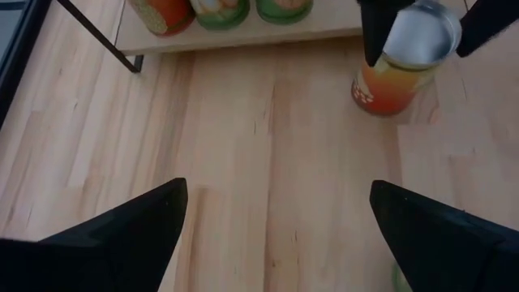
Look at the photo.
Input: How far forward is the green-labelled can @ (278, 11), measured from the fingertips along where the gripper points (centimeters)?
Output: 22.7 cm
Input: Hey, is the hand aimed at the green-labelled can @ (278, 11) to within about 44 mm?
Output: no
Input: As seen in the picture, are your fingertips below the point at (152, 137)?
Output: yes
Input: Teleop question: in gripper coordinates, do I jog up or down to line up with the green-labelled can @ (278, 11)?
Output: up
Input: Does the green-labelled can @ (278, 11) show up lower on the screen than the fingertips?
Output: no
